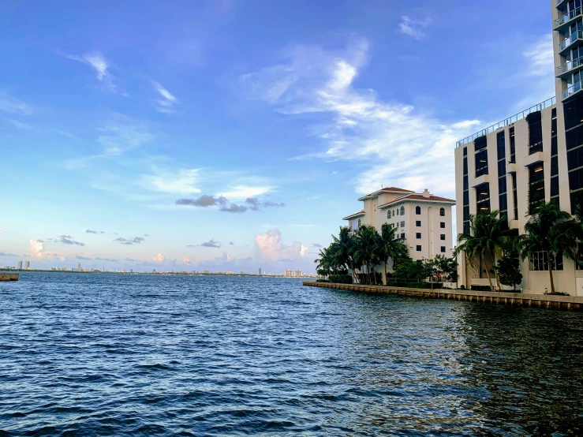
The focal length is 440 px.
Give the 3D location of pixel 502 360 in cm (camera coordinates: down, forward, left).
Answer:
(682, 2092, -1009)

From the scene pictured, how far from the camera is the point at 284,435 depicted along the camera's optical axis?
1134 centimetres

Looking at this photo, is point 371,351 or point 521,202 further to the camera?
point 521,202

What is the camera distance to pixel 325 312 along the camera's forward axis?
4762 centimetres

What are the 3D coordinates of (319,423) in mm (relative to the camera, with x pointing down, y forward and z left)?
(5731, 12180, -792)

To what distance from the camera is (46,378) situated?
16844 millimetres

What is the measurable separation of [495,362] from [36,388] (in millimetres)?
19360

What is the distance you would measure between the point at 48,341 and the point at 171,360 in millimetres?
9799

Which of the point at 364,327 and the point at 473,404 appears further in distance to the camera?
the point at 364,327

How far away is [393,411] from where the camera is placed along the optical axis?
1335 cm

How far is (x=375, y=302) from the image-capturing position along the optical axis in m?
63.3

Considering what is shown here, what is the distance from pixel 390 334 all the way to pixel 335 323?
23.9 ft

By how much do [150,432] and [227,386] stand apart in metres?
4.90

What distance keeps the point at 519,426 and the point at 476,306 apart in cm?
4669

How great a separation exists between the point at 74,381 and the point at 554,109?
64078 mm

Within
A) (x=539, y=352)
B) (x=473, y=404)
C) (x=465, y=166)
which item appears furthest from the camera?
(x=465, y=166)

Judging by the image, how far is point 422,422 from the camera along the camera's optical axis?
1241cm

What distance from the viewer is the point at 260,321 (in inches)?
1528

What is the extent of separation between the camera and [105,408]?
43.7ft

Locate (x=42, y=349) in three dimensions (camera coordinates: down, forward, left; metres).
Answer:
(6.83, 22.72, 12.93)

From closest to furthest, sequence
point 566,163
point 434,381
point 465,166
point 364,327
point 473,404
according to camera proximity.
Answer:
point 473,404
point 434,381
point 364,327
point 566,163
point 465,166

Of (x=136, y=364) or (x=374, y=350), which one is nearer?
(x=136, y=364)

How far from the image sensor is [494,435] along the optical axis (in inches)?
454
